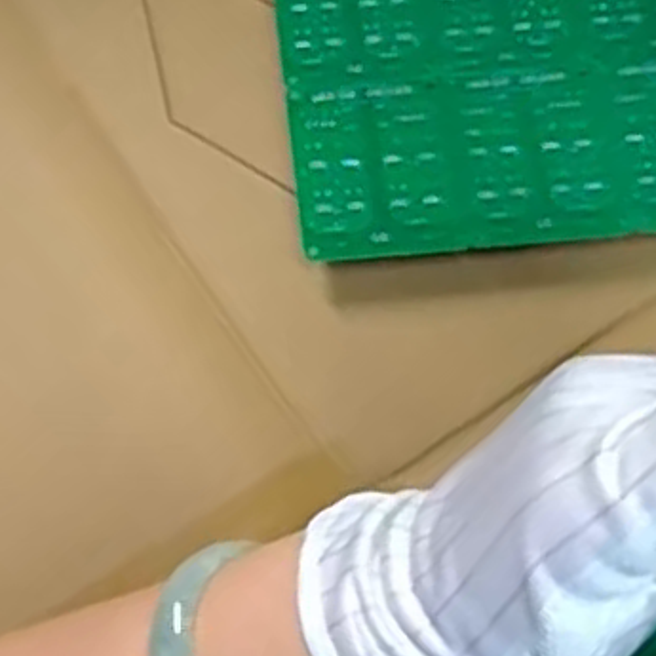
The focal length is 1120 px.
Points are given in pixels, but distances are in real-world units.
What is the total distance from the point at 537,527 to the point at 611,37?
34.6 cm

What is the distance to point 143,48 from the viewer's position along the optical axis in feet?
1.758

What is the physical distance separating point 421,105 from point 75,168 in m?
0.161

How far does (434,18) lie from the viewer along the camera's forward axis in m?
0.517

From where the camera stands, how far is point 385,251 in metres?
0.469

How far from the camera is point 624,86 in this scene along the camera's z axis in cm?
50.4

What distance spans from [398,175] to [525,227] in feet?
0.193

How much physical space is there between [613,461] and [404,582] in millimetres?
69

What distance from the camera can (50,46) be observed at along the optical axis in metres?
0.531

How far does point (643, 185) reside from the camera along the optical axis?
47.9cm

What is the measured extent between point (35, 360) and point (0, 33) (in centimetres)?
16.4

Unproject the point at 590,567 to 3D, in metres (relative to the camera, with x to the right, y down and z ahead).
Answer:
(0.052, 0.048, 0.226)

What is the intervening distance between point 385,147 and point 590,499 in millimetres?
290

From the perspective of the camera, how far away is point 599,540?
0.729 feet

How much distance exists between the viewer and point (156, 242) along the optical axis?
1.640 ft

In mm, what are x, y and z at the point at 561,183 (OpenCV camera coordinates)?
(100, -62, 481)

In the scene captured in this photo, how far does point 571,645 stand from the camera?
23.7 cm

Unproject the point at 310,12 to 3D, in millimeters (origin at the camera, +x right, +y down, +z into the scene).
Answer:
(-8, -148, 517)
